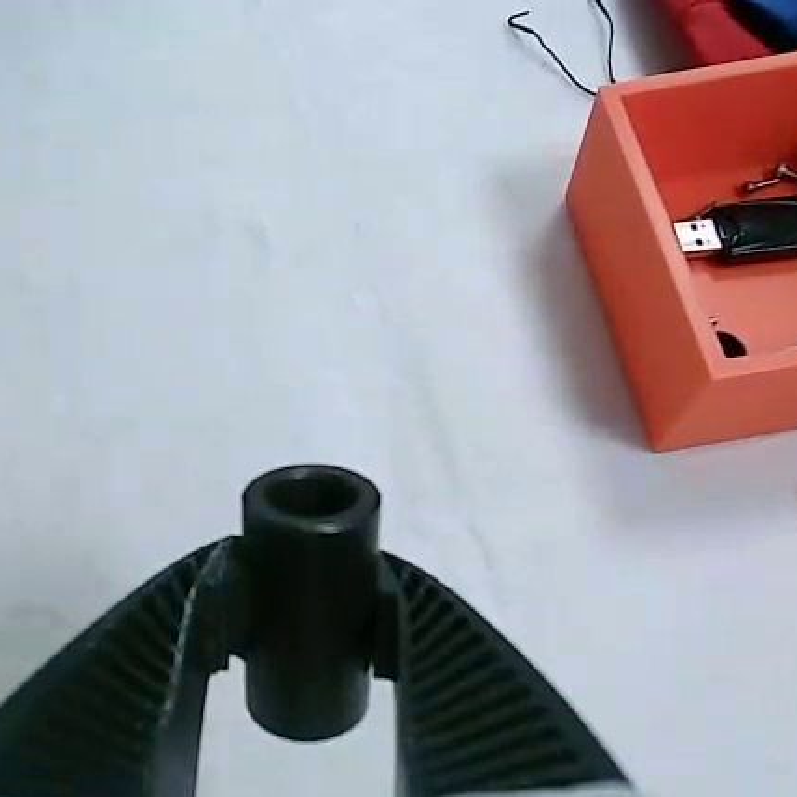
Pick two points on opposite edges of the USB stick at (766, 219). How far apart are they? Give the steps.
Physical size ≈ 2.0 cm
Opposite edges: (765, 199), (770, 258)
Size in pixels = √((770 - 765)² + (258 - 199)²) = 59 px
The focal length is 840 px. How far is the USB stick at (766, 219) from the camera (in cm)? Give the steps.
Distance from the camera = focal length · physical size / size in pixels = 840 · 2.0 / 59 = 28.5 cm
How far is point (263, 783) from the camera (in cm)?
22.8
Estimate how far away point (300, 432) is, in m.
0.27
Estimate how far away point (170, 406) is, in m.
0.27
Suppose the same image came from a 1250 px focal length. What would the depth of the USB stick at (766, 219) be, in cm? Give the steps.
Distance from the camera = focal length · physical size / size in pixels = 1250 · 2.0 / 59 = 42.4 cm
